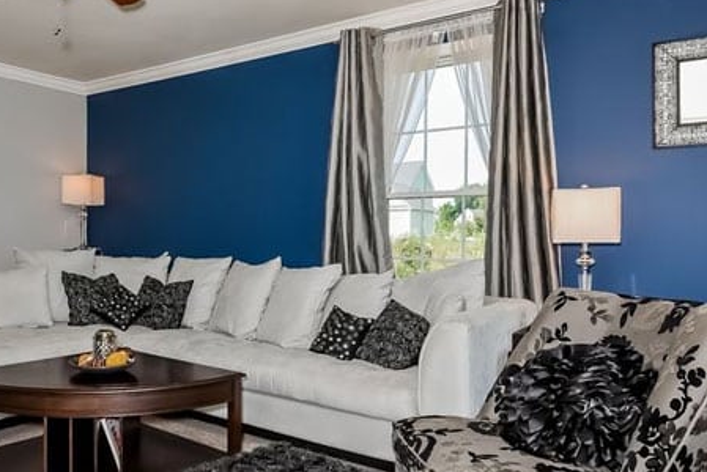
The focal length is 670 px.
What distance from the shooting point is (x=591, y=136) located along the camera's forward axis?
3876mm

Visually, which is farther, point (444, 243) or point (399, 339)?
point (444, 243)

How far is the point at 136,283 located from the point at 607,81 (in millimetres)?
3264

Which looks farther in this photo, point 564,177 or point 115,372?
point 564,177

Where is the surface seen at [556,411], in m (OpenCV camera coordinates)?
(0.56, 0.50, 2.02)

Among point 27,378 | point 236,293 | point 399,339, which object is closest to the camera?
point 27,378

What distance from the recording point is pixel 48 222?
222 inches

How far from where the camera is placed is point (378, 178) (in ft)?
14.5

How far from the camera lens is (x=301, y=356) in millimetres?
3598

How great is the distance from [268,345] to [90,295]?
147cm

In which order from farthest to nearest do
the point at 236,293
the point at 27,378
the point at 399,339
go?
the point at 236,293, the point at 399,339, the point at 27,378

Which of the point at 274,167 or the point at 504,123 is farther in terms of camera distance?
the point at 274,167

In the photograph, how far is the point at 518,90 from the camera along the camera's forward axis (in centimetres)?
392

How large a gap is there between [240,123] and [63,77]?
6.17 feet

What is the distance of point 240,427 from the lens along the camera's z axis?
303 cm

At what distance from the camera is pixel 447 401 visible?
2937 millimetres

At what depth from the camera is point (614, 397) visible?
76.8 inches

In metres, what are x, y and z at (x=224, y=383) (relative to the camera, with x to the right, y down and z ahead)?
(-0.59, 0.67, 2.99)

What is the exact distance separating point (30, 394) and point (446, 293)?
2051mm

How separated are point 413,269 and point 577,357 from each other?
2390 millimetres

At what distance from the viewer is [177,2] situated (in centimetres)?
397

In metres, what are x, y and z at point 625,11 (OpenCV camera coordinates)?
(1.38, -1.17, 3.78)

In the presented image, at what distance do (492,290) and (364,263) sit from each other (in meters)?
0.83
